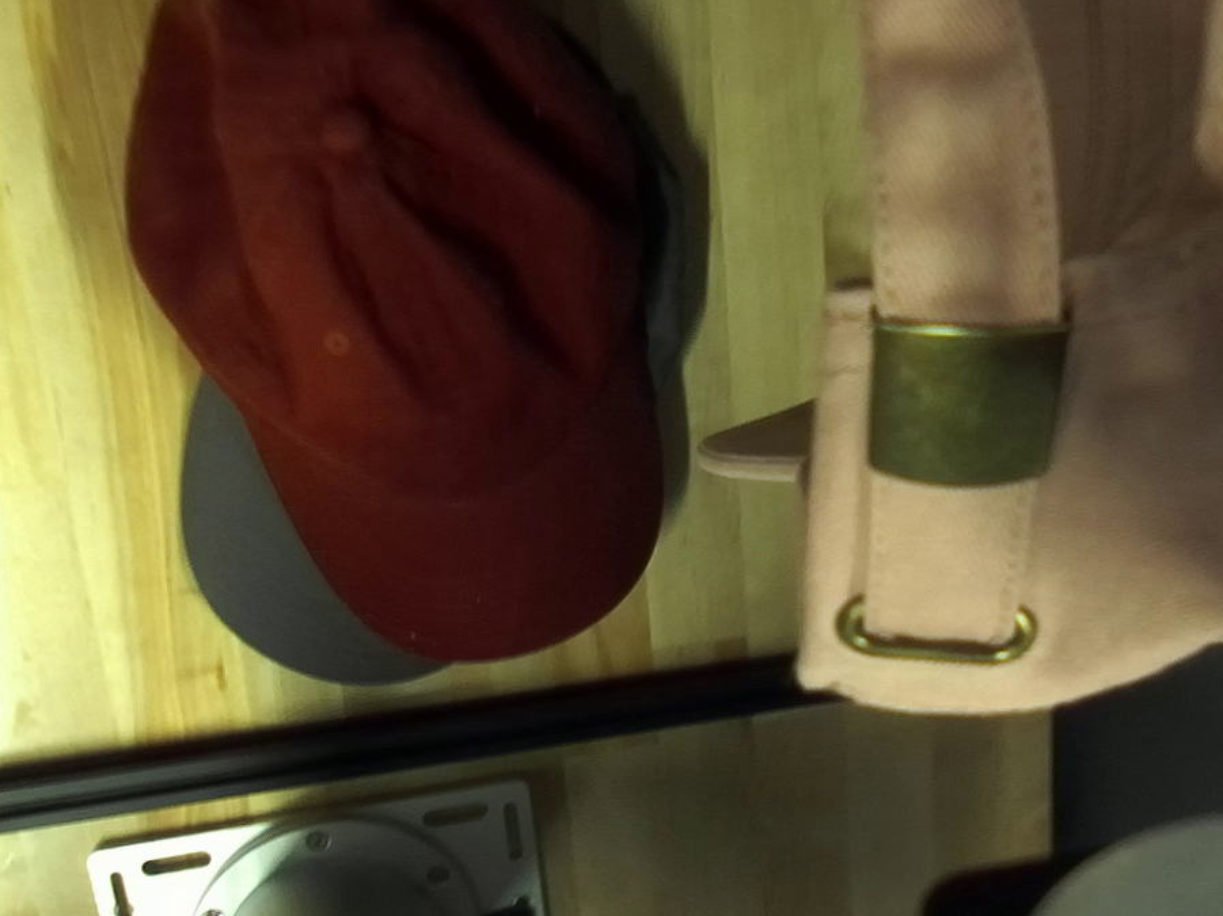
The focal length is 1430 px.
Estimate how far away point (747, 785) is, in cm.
69.5
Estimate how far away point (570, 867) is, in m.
0.68
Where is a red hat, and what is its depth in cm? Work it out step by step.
Position in the image: (382, 178)
Opposite edges: (226, 392), (633, 144)
Apparent size = sqrt((633 - 226)^2 + (392 - 144)^2) = 477 px
True size: about 16.3 cm
Distance = focal length * true size / apparent size = 1430 * 16.3 / 477 = 48.9 cm
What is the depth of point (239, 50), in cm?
43.9
